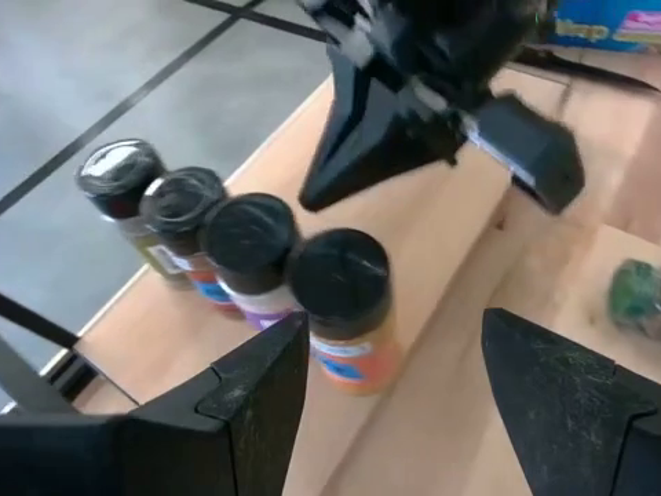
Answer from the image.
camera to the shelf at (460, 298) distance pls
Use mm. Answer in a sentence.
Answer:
Seen from the camera, the shelf at (460, 298) lies at a depth of 338 millimetres.
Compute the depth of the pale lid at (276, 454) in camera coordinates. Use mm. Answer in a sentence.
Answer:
I can't answer that: there isn't a pale lid in the photo.
